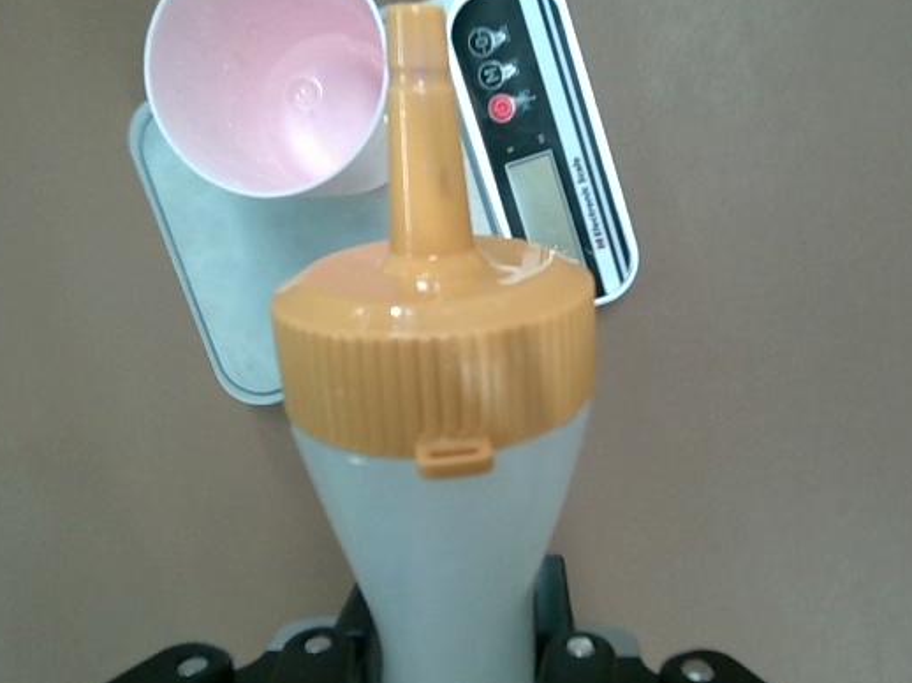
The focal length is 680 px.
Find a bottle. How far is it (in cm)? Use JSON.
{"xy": [437, 344], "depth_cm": 9.1}
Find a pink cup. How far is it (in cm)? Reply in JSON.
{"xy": [266, 36], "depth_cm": 24.4}
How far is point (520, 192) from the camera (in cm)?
30.1
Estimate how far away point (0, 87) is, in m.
0.335
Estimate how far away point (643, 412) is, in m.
0.334
